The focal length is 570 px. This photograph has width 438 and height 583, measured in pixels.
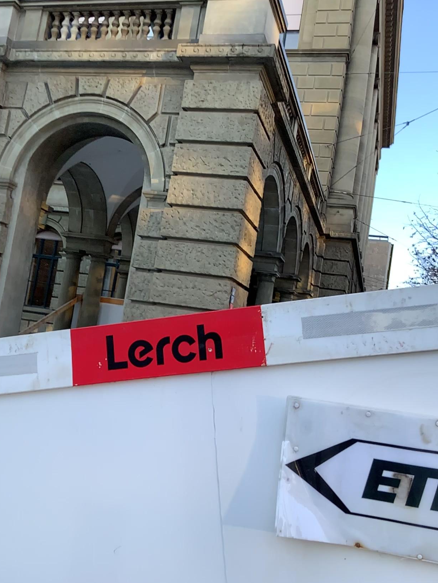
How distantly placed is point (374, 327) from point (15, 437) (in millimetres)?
959

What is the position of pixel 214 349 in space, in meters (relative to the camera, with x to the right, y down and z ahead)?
(-0.01, 0.14, 1.37)

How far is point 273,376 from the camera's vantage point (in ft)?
4.41

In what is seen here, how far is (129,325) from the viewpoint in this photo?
1436 mm

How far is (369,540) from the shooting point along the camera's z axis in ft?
4.04

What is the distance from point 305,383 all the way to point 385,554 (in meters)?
0.40

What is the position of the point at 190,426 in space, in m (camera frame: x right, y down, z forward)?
(-0.07, 0.33, 1.38)

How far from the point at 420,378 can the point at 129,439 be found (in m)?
0.71

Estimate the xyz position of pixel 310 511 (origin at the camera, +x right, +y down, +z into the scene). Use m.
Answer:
(0.20, 0.49, 1.26)

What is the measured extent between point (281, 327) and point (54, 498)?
0.72m

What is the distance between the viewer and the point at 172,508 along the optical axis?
4.45ft

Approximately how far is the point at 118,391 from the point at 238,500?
396 mm

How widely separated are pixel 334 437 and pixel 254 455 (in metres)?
0.20

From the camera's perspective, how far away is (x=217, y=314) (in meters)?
1.40

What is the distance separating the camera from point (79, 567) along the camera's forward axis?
1396 mm

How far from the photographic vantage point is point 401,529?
122 centimetres

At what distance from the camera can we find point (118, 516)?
1.39 meters

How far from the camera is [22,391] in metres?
1.49
